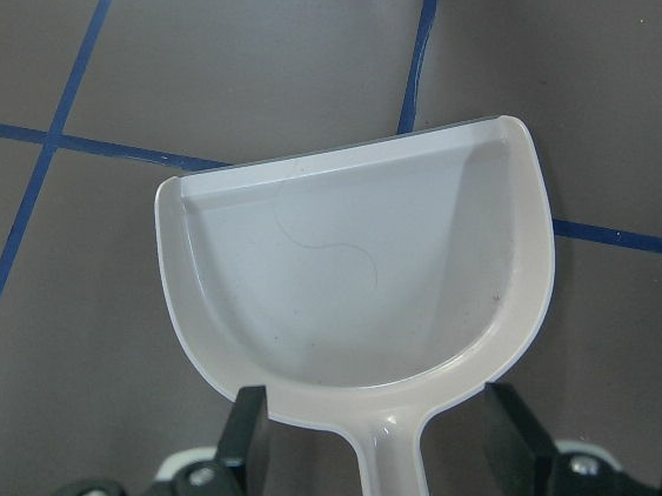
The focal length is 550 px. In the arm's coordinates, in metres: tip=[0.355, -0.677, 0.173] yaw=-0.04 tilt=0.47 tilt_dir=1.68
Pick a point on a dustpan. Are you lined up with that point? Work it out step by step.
Dustpan: at (368, 281)
Going straight down, the gripper lands at: (378, 412)
Error right in the picture ≈ -0.003 m
Error up in the picture ≈ 0.076 m
Picture right, in the arm's axes = (cos(yaw), sin(yaw)) = (cos(-0.04), sin(-0.04)) = (0.999, -0.040)
Picture up, in the arm's axes = (-sin(yaw), cos(yaw)) = (0.040, 0.999)
Move = error right × picture right + error up × picture up = -0.003 × (0.999, -0.040) + 0.076 × (0.040, 0.999) = (0.000, 0.076) m
Target = tip + move = (0.355, -0.677) + (0.000, 0.076) = (0.355, -0.601) m
Distance to move = √(0.000² + 0.076²) = 0.076 m
Lined up (within 0.02 m)? 0.076 ≥ 0.02, so no
